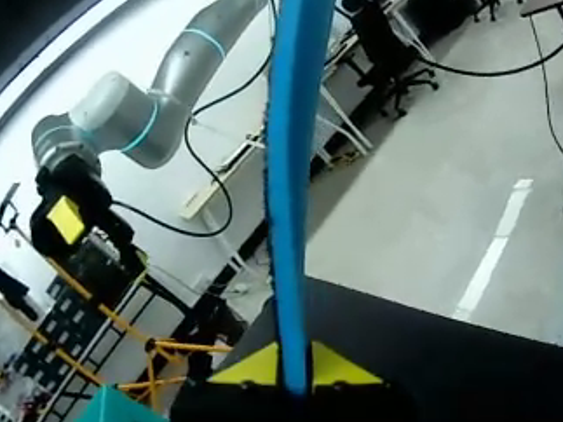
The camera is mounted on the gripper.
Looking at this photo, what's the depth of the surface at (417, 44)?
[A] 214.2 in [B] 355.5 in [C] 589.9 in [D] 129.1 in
[D]
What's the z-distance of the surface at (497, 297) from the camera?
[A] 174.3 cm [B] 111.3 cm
[B]
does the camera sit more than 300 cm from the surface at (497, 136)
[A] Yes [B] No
[B]
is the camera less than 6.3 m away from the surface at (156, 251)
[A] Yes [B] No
[A]
